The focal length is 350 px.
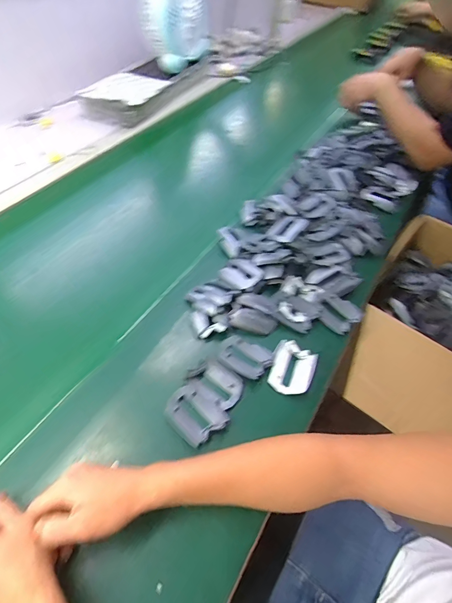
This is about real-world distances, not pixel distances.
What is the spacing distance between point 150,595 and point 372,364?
1.486ft

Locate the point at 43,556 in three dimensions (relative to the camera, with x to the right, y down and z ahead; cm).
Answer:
(-17.0, 23.8, 32.5)

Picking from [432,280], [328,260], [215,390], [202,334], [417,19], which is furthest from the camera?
[417,19]

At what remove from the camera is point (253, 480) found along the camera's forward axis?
37.8 centimetres

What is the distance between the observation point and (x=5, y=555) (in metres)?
0.317

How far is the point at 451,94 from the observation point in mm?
1036

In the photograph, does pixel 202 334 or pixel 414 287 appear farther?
pixel 414 287

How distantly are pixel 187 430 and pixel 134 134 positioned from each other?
758mm

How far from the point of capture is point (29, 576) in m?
0.310

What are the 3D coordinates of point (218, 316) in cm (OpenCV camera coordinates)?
(-1.1, 2.3, 54.5)

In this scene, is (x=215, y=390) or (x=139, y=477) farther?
(x=215, y=390)

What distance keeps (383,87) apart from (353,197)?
373mm

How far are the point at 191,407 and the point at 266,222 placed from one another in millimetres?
400

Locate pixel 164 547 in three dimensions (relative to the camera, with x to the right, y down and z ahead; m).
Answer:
(-0.067, 0.271, 0.384)

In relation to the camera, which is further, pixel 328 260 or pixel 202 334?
pixel 328 260

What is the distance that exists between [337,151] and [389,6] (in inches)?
52.09

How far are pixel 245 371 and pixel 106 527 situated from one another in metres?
0.257

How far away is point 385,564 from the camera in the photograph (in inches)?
18.34

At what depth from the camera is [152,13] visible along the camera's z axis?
0.916 metres

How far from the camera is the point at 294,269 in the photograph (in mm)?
632

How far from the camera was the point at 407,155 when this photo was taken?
89.1 cm

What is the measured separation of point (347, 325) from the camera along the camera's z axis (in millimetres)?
576

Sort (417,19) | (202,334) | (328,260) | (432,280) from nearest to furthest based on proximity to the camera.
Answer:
(202,334)
(328,260)
(432,280)
(417,19)
